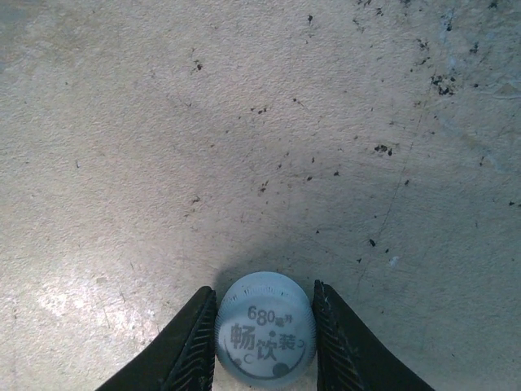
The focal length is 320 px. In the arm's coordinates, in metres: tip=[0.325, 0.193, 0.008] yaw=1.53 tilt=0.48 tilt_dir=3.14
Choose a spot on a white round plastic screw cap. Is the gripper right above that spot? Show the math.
White round plastic screw cap: pixel (265, 334)
Going straight down, the gripper lands at: (265, 302)
Gap right in the image ~ 0.000 m
Gap up in the image ~ -0.005 m
Image right, in the arm's axes = (cos(yaw), sin(yaw)) = (cos(1.53), sin(1.53)) = (0.041, 0.999)
Image up, in the arm's axes = (-sin(yaw), cos(yaw)) = (-0.999, 0.041)
Move = gap right * image right + gap up * image up = 0.000 * (0.041, 0.999) + (-0.005) * (-0.999, 0.041) = (0.005, 0.000) m
New position = tip + move = (0.325, 0.193) + (0.005, 0.000) = (0.330, 0.193) m
Distance to move = sqrt(0.005**2 + 0.000**2) = 0.005 m
Lined up (within 0.02 m)? 0.005 < 0.02, so yes
